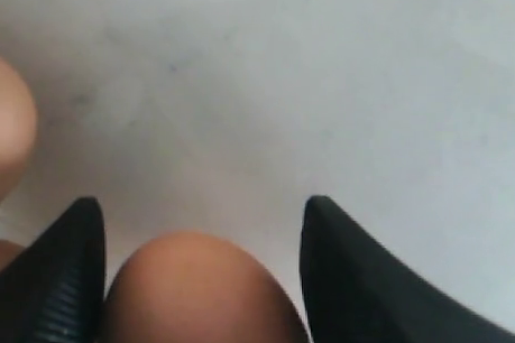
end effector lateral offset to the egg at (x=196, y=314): left: 0.2 centimeters
